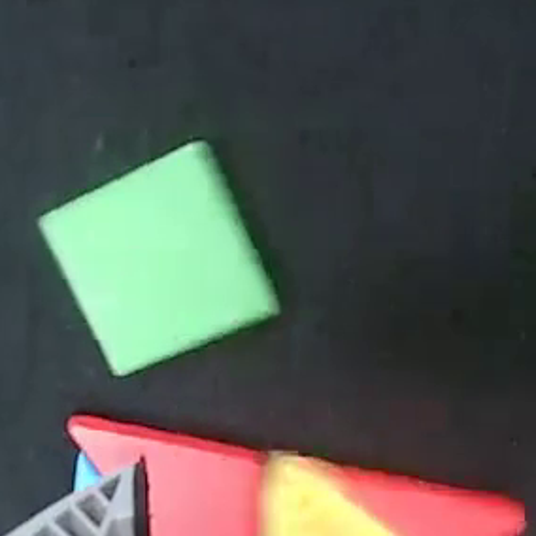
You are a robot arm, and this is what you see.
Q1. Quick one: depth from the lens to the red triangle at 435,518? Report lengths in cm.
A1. 17.7 centimetres

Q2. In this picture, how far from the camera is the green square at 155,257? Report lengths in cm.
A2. 16.8 centimetres

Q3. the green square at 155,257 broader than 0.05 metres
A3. no

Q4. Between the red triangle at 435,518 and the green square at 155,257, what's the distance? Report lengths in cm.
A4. 7.8 centimetres

